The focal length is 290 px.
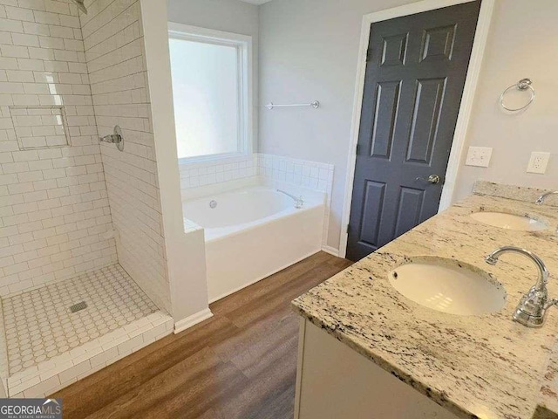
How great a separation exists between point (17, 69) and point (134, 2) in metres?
1.19

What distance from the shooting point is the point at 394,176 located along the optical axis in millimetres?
2387

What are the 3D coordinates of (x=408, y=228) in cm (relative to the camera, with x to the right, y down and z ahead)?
(108, 16, 240)

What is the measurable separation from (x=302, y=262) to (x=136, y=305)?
1.49 meters

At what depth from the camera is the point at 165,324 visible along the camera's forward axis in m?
1.87

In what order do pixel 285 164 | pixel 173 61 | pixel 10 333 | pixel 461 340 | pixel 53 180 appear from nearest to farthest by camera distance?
pixel 461 340, pixel 10 333, pixel 53 180, pixel 173 61, pixel 285 164

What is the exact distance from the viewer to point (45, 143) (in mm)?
2105

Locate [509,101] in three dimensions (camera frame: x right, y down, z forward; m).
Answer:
(1.42, -0.66, 1.78)

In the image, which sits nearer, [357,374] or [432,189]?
[357,374]

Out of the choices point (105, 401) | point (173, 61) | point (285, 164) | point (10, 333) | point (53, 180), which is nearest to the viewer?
point (105, 401)

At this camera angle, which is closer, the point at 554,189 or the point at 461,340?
the point at 461,340

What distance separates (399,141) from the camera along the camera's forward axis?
2.30 meters

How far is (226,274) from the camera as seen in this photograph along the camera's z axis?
226 centimetres

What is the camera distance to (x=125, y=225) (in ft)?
7.39

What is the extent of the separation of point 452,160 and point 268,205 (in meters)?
1.89

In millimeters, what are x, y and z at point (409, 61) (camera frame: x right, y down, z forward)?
(957, -1085, 2123)

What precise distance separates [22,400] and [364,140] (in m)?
2.73

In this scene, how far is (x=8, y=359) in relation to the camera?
1587mm

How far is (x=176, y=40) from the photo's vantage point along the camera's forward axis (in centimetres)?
269

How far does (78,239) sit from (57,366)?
1.16 m

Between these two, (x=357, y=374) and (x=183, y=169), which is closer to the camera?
(x=357, y=374)

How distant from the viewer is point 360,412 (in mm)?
756

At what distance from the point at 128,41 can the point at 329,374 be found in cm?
176
